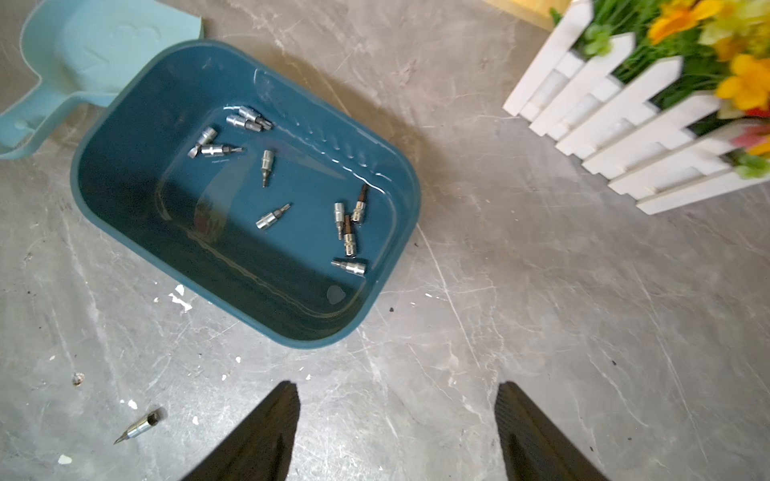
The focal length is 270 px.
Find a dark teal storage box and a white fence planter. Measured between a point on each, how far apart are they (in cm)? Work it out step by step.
Dark teal storage box: at (177, 206), depth ~ 26.2 cm
White fence planter: at (635, 144), depth ~ 25.4 cm
Difference in the image plane ~ 43.8 cm
Depth difference = 26.2 - 25.4 = 0.8 cm
Total distance = sqrt(difference in the image plane**2 + depth difference**2) = sqrt(43.8**2 + 0.8**2) = 43.8 cm
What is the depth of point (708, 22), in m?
0.167
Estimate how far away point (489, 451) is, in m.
0.253
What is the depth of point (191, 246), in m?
0.251
